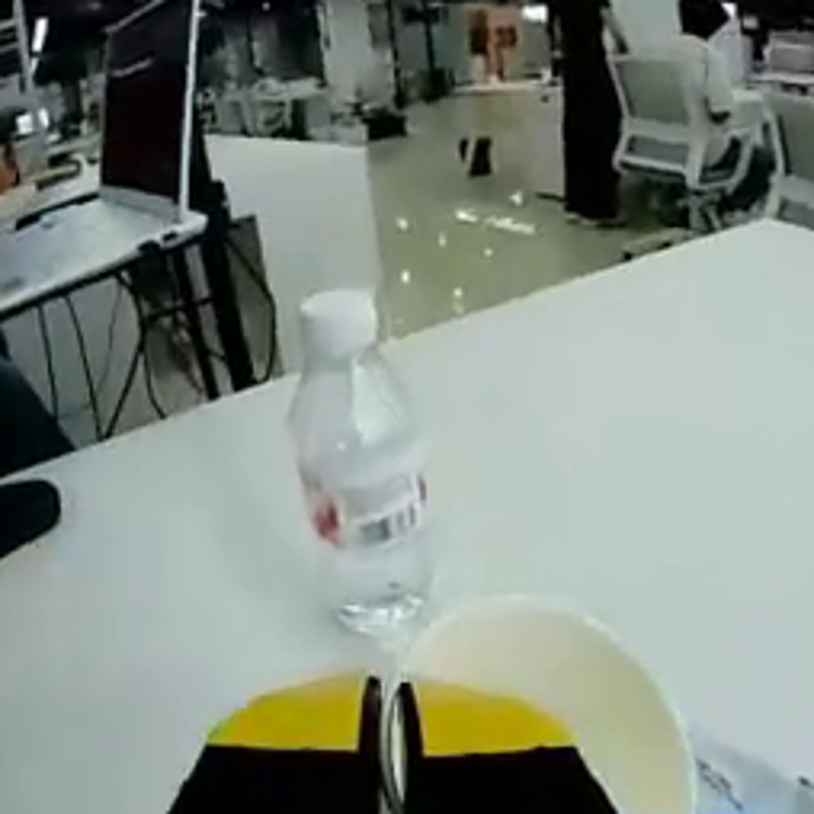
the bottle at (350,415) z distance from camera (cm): 29
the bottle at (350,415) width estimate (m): 0.06
